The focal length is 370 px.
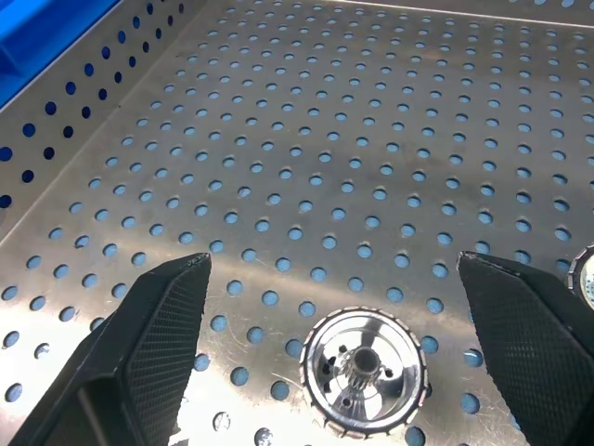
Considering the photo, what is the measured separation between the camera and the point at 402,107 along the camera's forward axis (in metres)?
0.285

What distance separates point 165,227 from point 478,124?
0.761 ft

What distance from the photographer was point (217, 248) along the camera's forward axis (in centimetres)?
22.9

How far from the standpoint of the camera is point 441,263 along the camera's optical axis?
214mm

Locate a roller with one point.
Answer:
(366,374)

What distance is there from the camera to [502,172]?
0.243 meters

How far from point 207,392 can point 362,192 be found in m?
0.150

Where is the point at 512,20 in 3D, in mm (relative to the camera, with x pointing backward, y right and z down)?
(-327, 200, -185)

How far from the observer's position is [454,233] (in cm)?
22.3

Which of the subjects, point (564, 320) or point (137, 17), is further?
point (137, 17)

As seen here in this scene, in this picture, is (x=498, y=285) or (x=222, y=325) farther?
(x=222, y=325)

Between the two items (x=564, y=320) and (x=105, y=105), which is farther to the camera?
(x=105, y=105)

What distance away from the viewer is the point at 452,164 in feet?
0.815

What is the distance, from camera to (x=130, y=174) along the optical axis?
26.2 centimetres

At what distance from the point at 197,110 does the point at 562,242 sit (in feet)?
0.884

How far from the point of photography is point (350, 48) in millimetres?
323

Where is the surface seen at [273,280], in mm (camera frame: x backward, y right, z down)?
(-216, -10, 32)

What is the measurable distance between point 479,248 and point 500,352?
15.0 centimetres
